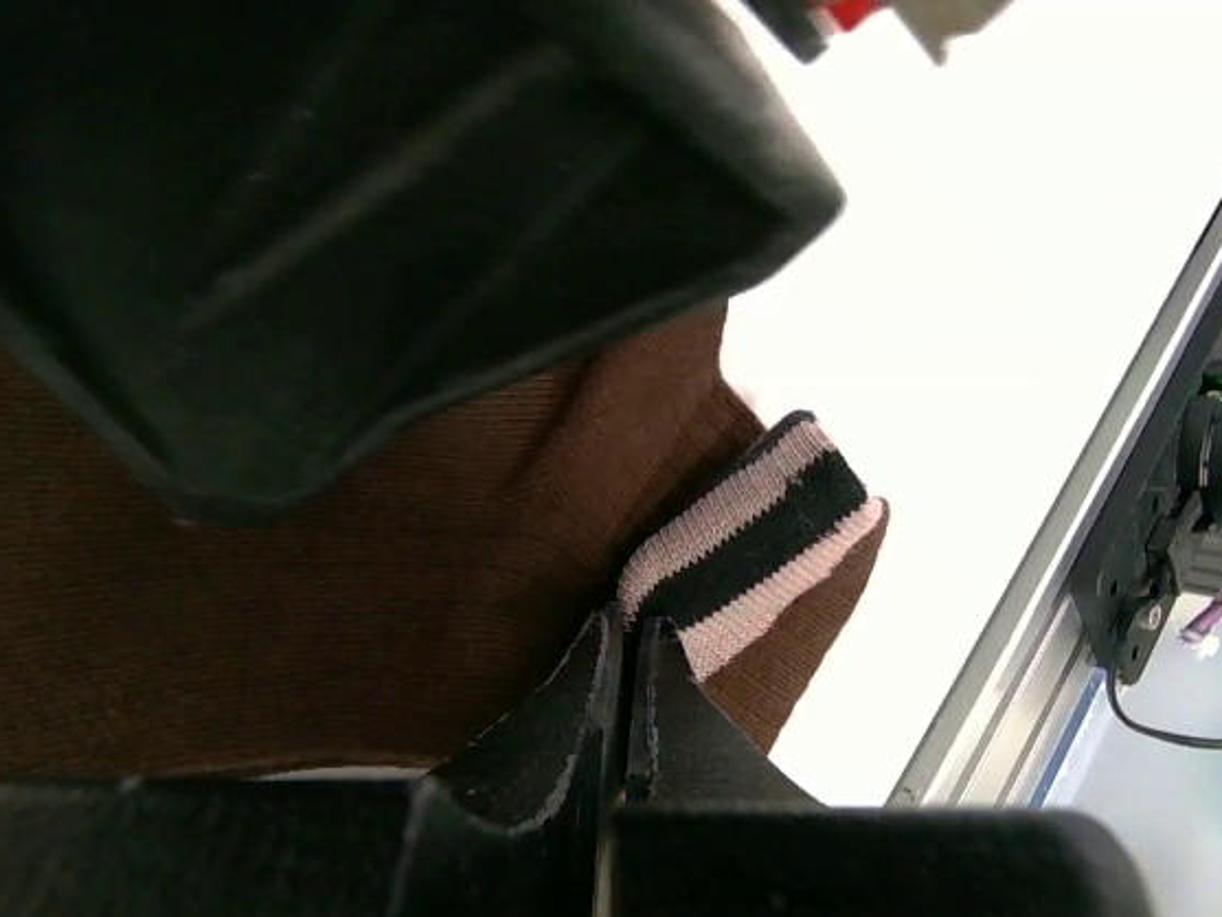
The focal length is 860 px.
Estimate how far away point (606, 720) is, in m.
0.098
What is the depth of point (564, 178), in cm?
6.1
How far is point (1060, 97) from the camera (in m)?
0.250
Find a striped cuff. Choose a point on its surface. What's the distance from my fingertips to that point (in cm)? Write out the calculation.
Where the fingertips would meet: pixel (638, 634), depth ≈ 14.9 cm
Striped cuff: pixel (771, 531), depth ≈ 14.3 cm
Ahead = object depth − fingertip depth = 14.3 − 14.9 = -0.6 cm
Right of the fingertips ≈ 2.2 cm
Down from the fingertips ≈ -1.8 cm
Straight-line distance = √(ahead² + right² + down²) = √((-0.6)² + 2.2² + (-1.8)²) = 2.9 cm
